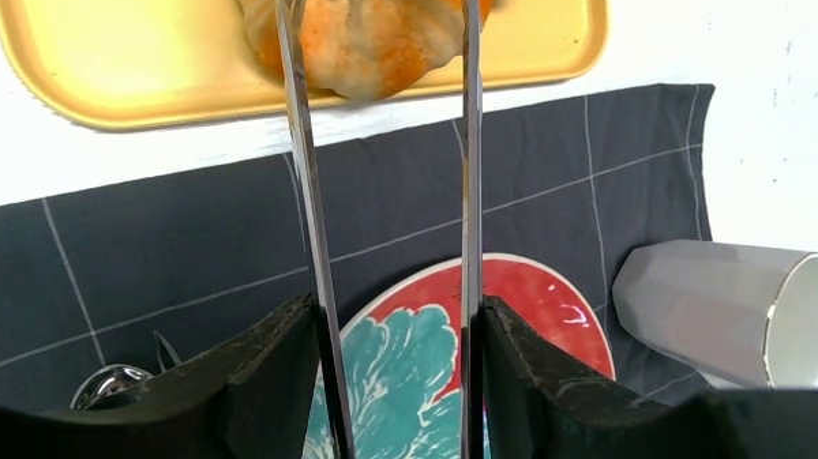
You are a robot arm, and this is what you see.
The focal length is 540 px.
For the shortest reach from an image edge to the yellow tray at x=117, y=15, should the arm enter from the left or right edge? Return JSON. Answer: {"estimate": "left"}
If the robot's rightward approach in the camera view was meant to end in line with the white mug, which error did it make, overshot or stopped short? Return JSON. Answer: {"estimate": "stopped short"}
If the camera pans right, will the yellow tray at x=117, y=15 drift toward the middle of the frame? Return JSON. Answer: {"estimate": "no"}
